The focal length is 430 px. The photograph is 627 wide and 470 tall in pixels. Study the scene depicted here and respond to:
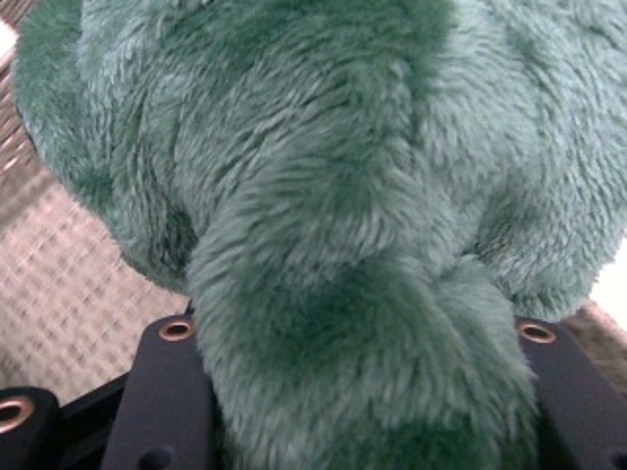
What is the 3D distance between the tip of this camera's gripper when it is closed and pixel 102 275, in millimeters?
229

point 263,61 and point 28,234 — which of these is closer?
point 263,61

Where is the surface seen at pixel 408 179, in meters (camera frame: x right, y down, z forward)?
(0.015, -0.009, 0.069)

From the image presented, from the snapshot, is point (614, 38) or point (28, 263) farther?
point (28, 263)

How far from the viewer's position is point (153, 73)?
0.075 m

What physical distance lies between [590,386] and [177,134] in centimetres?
8.0

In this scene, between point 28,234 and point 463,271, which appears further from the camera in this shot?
point 28,234

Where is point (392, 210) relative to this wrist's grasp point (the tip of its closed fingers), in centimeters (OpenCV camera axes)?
(0.9, -1.1, -4.6)

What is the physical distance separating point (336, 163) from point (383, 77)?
0.016 metres

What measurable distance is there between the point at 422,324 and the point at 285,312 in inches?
0.80

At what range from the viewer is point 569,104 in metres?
0.078

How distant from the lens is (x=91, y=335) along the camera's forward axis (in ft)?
0.918

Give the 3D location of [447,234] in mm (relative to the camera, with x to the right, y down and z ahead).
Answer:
(23, 0, 75)

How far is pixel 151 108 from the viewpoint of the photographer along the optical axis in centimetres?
7.6

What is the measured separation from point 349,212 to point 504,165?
0.102 feet

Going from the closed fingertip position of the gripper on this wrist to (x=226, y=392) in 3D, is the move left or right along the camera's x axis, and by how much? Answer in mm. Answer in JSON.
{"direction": "left", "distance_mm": 17}

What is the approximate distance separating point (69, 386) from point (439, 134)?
11.79 inches

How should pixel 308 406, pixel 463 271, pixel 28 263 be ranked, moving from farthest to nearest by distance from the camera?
1. pixel 28 263
2. pixel 463 271
3. pixel 308 406

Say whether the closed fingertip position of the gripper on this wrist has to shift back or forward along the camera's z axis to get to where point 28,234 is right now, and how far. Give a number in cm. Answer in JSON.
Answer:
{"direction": "forward", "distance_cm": 18.0}

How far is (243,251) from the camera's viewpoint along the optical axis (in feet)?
0.219

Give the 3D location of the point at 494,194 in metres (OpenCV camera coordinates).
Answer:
(0.033, -0.007, 0.079)

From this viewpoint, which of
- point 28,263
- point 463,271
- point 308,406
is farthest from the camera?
point 28,263

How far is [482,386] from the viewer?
6.2 cm

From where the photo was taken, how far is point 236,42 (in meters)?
0.071

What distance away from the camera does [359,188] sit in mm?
67

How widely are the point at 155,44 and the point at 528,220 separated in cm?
7.7

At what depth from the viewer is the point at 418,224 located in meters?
0.070
